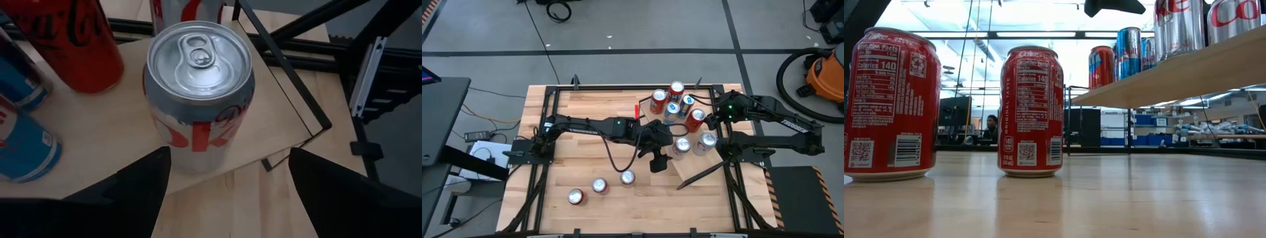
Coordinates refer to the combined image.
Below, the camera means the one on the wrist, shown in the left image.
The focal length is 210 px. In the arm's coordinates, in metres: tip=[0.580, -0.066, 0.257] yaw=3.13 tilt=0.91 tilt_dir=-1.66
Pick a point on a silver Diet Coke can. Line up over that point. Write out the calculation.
Silver Diet Coke can: pixel (198, 92)
Going straight down, the gripper lands at: (204, 221)
Error right in the image ≈ -0.019 m
Error up in the image ≈ 0.021 m
Image right, in the arm's axes = (cos(yaw), sin(yaw)) = (cos(3.13), sin(3.13)) = (-1.000, 0.012)
Image up, in the arm's axes = (-sin(yaw), cos(yaw)) = (-0.012, -1.000)
Move = error right × image right + error up × image up = -0.019 × (-1.000, 0.012) + 0.021 × (-0.012, -1.000) = (0.019, -0.021) m
Goal = tip + move = (0.580, -0.066) + (0.019, -0.021) = (0.599, -0.087) m
Distance to move = √(0.019² + (-0.021)²) = 0.028 m
Lined up already (within 0.02 m)? 0.028 ≥ 0.02, so no
